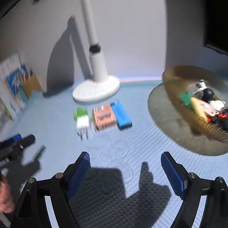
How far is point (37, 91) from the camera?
1.438 ft

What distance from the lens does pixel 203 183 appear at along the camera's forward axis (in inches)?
1.79

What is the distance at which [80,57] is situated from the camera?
382 millimetres

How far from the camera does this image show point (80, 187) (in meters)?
0.141

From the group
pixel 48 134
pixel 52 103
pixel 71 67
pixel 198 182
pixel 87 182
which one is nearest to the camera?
pixel 198 182

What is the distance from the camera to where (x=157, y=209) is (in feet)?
0.313

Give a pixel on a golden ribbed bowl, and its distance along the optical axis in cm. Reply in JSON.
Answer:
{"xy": [176, 79], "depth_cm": 26.1}

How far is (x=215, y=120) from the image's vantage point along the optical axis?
166 mm

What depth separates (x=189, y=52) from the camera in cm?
28.1

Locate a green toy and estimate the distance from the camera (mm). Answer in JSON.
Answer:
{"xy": [80, 112], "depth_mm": 254}

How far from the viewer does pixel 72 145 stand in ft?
0.683

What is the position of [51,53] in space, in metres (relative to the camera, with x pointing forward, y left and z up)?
(0.370, 0.287, 0.276)

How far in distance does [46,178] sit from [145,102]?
28.6cm

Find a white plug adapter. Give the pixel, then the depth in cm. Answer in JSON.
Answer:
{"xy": [82, 124], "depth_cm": 21.0}

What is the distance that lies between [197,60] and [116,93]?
1.154ft

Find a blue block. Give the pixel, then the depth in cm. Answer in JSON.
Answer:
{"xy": [121, 116], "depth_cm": 22.5}

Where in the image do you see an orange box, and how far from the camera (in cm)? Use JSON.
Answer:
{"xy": [104, 117], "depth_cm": 22.2}

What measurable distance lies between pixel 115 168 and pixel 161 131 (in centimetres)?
11.2

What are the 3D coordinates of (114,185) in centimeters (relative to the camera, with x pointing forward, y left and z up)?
(13.8, 0.2, -10.7)

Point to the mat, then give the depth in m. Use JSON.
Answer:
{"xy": [140, 144], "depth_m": 0.182}

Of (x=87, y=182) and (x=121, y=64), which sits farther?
(x=121, y=64)

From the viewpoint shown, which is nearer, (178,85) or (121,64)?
(178,85)

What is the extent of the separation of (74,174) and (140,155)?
0.124 m
